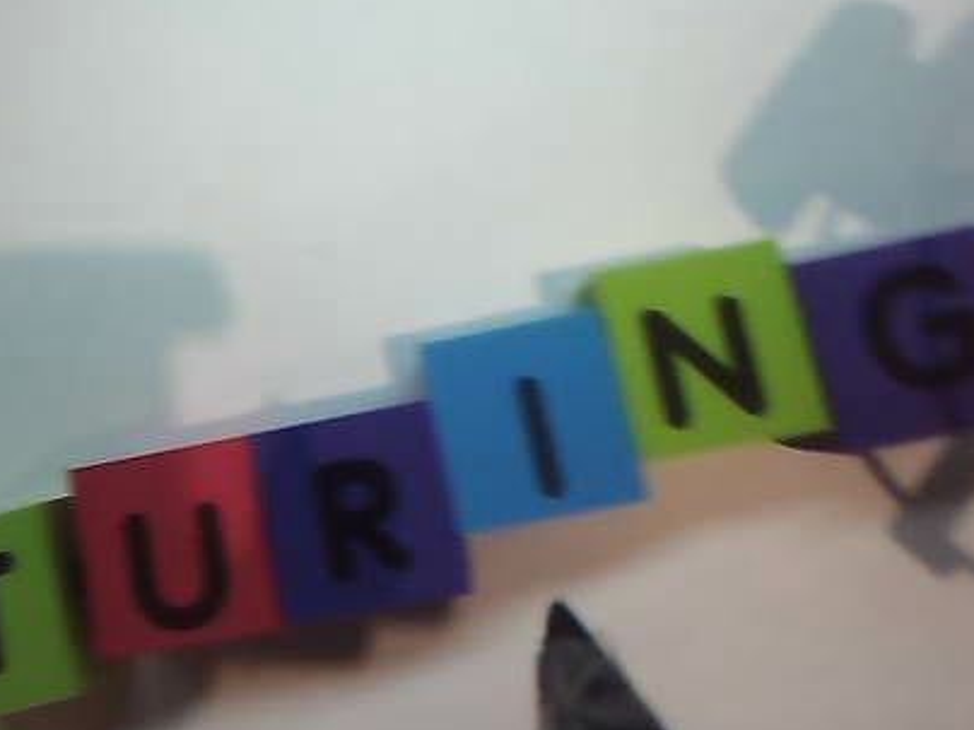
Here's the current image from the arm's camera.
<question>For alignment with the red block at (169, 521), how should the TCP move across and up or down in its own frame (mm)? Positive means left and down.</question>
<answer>[+43, +137]</answer>
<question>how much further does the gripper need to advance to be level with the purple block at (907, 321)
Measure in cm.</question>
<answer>16.8</answer>
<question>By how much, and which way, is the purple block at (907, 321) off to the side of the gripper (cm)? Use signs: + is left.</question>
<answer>-14.8</answer>
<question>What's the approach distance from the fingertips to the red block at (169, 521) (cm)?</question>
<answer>15.1</answer>
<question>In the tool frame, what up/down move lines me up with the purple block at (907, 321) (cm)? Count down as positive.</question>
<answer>+8.3</answer>
